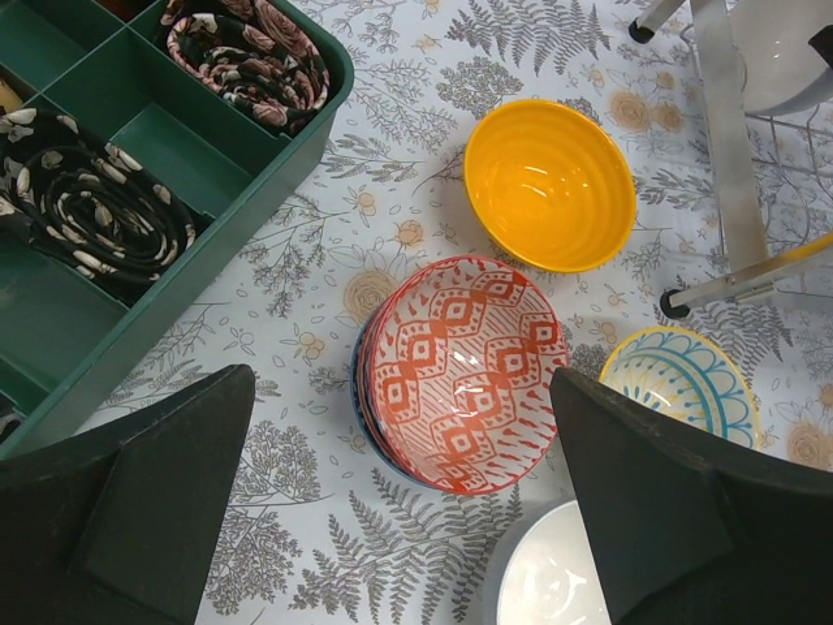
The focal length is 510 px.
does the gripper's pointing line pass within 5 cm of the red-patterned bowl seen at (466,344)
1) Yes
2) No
2) No
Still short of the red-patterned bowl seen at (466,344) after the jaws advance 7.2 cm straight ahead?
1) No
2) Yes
2) Yes
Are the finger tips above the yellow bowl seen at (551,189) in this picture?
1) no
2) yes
1) no
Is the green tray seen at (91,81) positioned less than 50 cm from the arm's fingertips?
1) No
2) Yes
2) Yes
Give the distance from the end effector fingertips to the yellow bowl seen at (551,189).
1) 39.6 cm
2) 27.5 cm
2) 27.5 cm
